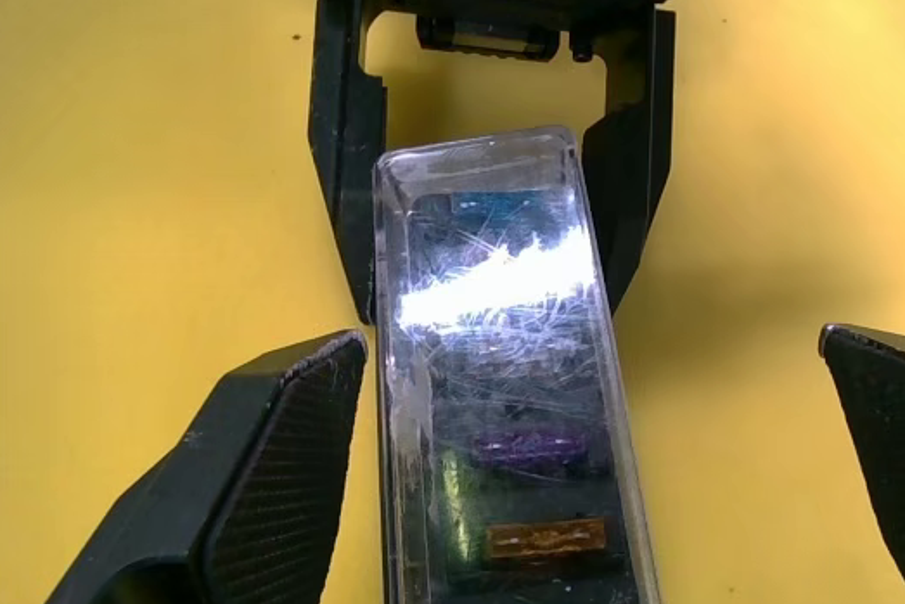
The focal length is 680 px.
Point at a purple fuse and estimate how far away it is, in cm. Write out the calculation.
Pixel: (528, 449)
Opposite edges: (473, 449), (587, 449)
Apparent size = 587 − 473 = 114 px
Real size ≈ 1.9 cm
Depth = focal length × real size / apparent size = 680 × 1.9 / 114 = 11.3 cm
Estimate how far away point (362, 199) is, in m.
0.131
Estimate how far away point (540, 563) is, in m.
0.106
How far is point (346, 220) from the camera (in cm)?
13.1
